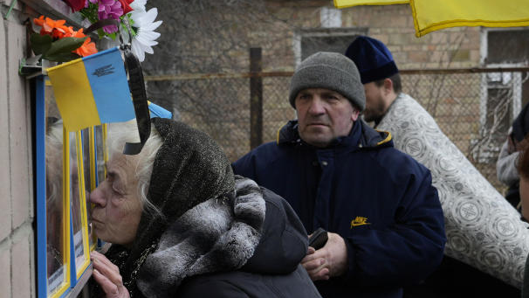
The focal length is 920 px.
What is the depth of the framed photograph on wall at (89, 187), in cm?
223.8
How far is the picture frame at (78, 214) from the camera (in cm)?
199.9
